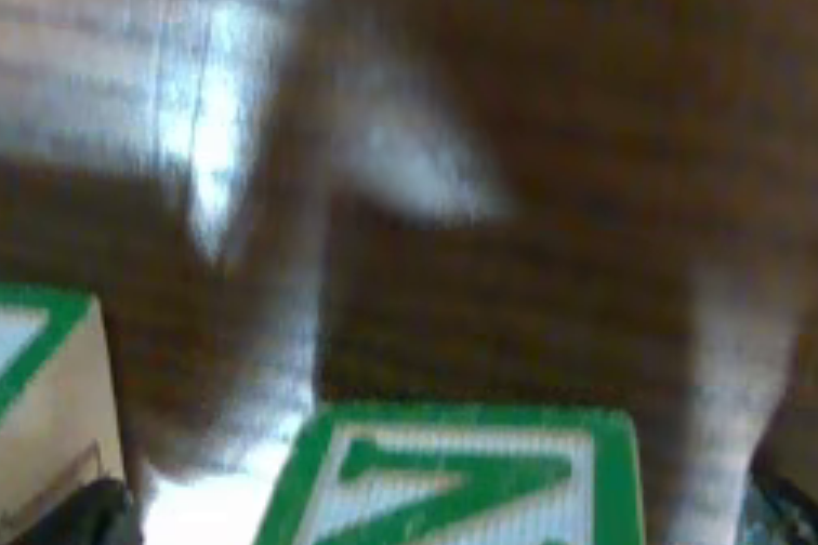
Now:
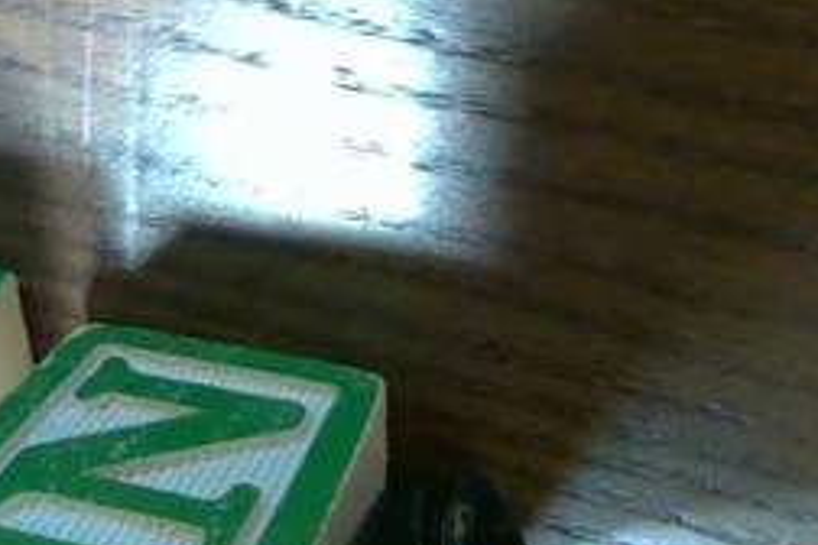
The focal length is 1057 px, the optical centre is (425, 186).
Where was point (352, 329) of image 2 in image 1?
[443, 343]
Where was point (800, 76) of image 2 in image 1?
out of view
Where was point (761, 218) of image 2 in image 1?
out of view
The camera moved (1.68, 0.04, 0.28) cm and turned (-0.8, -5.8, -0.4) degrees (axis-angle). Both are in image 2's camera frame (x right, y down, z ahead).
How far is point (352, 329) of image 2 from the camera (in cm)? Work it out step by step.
Match in image 1: (443, 343)
Lens distortion: small
Corrected for the turn = (443, 343) rotated by (0.8, 5.8, 0.4) degrees = (549, 329)
Parallax in x = 549 - 352 = 197 px
Pixels from centre = 549 - 425 = 124 px
Depth = (focal length · move right - pixels from centre · move ahead) / parallax = (1057 · 1.68 - 124 · 0.28) / 197 = (1775.76 - 34.72) / 197 = 1741.04 / 197 = 8.8 cm
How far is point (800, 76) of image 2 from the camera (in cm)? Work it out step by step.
Match in image 1: out of view, so can't triangulate
Estimated depth ≈ 7.2 cm
